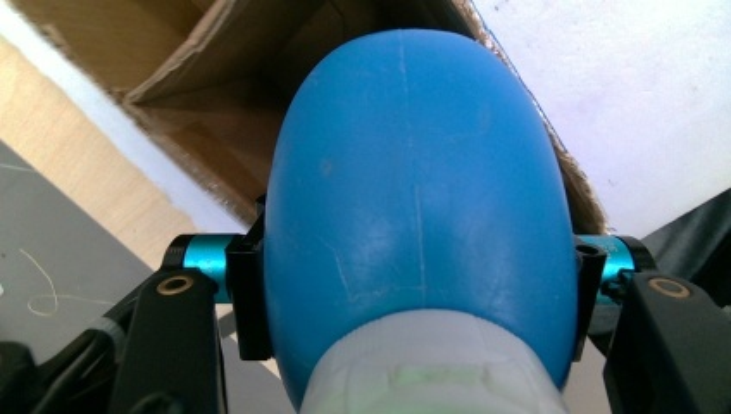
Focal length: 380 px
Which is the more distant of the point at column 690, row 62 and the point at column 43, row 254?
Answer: point at column 43, row 254
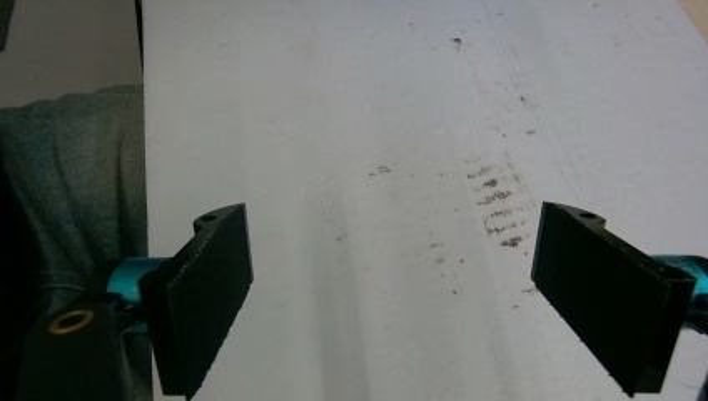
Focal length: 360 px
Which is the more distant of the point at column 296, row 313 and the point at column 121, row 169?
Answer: point at column 121, row 169
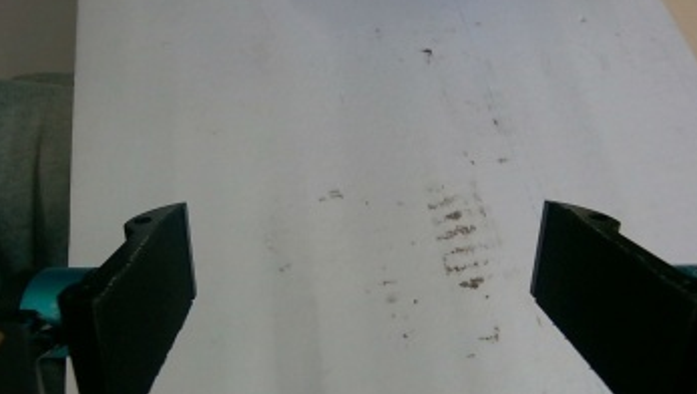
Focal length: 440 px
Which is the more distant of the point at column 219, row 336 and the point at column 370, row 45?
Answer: point at column 370, row 45
